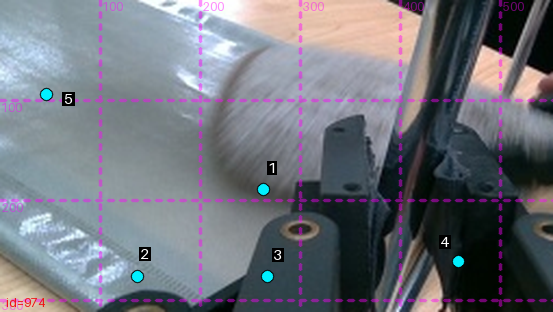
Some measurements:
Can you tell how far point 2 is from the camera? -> 8.0 inches
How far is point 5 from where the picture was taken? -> 12.1 inches
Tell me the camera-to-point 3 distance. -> 2.6 inches
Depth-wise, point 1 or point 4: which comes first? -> point 4
